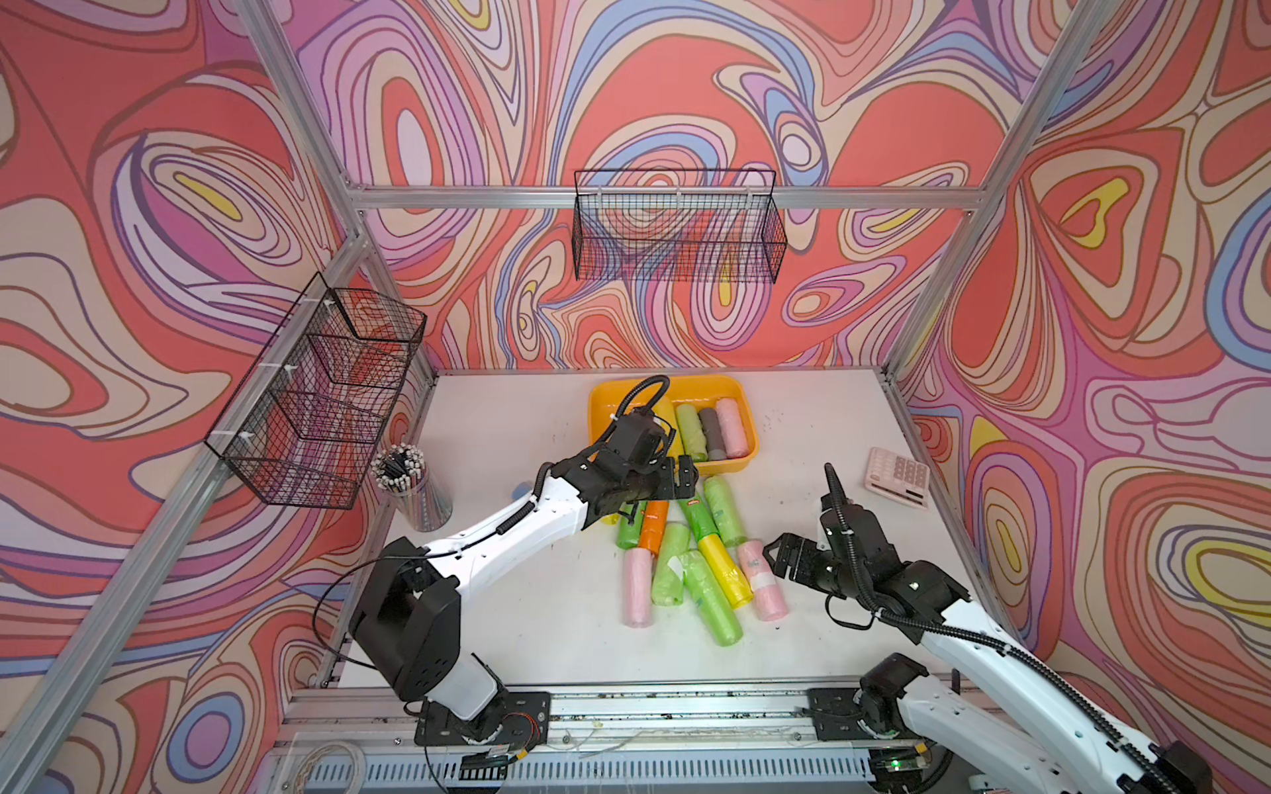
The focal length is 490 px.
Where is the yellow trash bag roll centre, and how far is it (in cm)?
(722, 566), 87.2 cm
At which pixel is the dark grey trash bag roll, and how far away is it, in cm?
(710, 425), 106.8 cm
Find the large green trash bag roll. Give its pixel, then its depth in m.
(721, 624), 0.807 m
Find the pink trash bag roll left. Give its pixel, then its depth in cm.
(638, 564), 86.8 cm
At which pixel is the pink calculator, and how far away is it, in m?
(908, 480), 0.999 m
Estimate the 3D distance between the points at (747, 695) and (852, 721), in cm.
15.9
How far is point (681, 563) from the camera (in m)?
0.865
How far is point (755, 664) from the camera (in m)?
0.802
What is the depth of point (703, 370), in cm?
125.9
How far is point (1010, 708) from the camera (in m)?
0.478
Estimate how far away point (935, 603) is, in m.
0.538
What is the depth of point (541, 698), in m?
0.758
